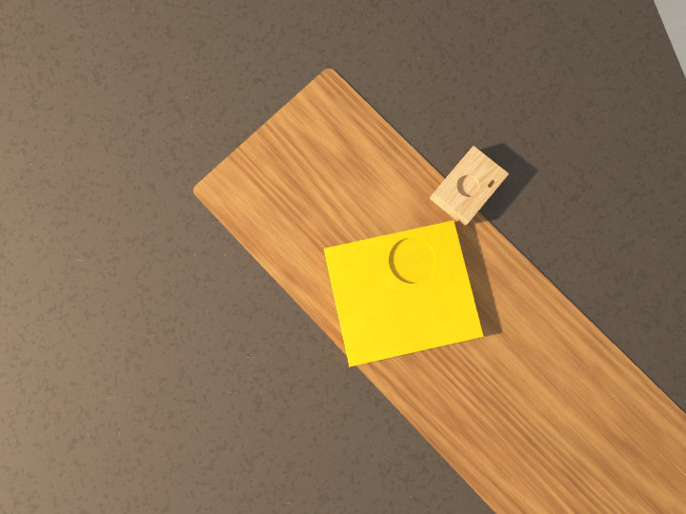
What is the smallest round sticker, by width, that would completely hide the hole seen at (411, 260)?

5.0 cm

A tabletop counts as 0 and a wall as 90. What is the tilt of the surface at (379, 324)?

0 degrees

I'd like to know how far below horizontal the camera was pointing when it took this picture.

82 degrees

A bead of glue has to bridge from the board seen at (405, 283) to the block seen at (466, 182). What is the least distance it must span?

0.6 cm

